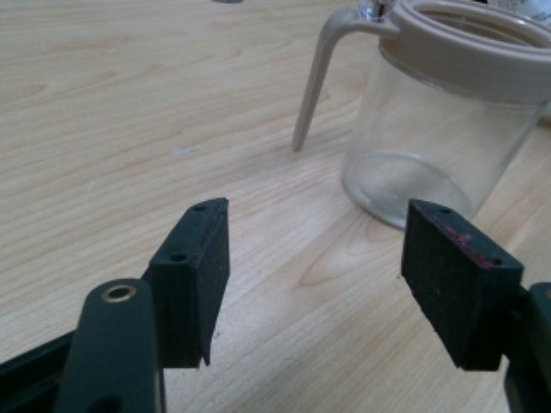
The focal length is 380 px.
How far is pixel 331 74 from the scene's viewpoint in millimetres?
332

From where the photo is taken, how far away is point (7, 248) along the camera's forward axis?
6.07 inches

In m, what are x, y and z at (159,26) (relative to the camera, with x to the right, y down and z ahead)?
(-0.112, -0.174, 0.362)

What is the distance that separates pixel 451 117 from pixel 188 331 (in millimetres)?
134

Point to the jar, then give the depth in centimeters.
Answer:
(441,112), 15.2 centimeters

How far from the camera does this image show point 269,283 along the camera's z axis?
15.9cm

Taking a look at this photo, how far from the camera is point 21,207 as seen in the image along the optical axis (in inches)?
6.75

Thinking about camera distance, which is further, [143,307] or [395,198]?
[395,198]

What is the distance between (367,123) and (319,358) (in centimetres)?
11.1

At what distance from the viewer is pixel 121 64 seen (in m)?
0.291

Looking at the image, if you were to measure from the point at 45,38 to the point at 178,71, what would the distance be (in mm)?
116

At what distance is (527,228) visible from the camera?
20.7 cm

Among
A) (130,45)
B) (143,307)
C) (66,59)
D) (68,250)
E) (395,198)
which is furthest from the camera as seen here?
(130,45)

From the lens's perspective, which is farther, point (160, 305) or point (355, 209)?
point (355, 209)

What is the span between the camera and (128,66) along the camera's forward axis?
291mm

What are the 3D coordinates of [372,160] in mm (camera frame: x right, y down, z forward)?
(48, -23, 184)

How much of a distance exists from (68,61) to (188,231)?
27.1cm

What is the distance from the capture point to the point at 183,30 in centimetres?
36.3
